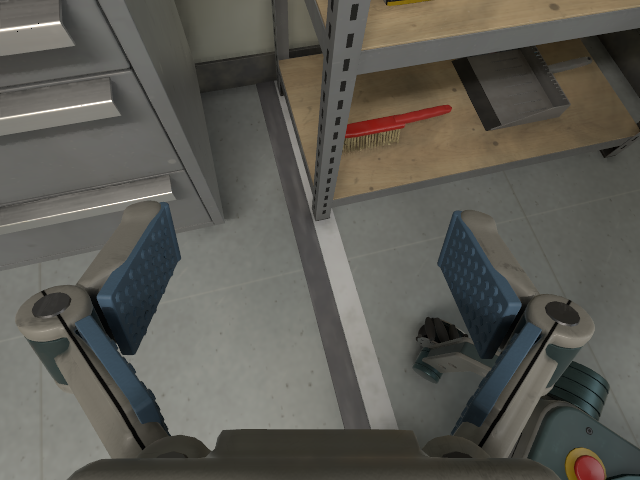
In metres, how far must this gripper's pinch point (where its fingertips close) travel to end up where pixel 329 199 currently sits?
0.736

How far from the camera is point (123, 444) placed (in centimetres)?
7.1

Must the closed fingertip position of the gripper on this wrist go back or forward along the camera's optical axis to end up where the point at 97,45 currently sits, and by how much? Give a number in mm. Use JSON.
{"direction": "forward", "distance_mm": 240}

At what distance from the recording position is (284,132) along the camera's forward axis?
1058mm

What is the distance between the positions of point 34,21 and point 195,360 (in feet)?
2.255

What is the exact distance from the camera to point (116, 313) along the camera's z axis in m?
0.095

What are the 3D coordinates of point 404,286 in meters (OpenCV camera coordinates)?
(0.206, 0.113, 0.920)

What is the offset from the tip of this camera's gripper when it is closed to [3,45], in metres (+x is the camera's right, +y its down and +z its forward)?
(-0.265, -0.162, 0.183)

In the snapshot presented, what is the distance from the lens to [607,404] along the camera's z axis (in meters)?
0.847

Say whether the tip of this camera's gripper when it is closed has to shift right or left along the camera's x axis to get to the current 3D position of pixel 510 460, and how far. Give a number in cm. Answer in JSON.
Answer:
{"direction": "right", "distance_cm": 3.1}

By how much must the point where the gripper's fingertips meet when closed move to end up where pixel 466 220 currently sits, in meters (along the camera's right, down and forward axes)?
(0.051, -0.004, -0.012)

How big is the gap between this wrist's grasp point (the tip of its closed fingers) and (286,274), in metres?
0.787

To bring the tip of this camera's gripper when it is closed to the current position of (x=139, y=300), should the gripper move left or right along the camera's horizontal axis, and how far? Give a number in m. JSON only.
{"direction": "left", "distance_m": 0.048}

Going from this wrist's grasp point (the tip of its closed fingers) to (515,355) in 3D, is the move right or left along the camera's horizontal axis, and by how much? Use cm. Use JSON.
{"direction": "right", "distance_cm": 4.6}

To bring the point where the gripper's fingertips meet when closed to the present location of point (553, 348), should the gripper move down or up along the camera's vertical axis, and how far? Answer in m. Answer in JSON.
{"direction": "down", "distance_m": 0.029}

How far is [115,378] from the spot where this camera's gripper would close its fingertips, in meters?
0.078

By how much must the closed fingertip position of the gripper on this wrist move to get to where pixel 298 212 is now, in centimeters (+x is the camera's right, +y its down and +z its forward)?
(-5.3, -6.8, 83.6)

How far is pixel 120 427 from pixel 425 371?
30.73 inches

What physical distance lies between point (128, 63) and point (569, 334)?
0.463m

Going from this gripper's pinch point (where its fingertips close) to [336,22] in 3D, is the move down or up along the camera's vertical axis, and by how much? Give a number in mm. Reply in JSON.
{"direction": "up", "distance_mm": 248}
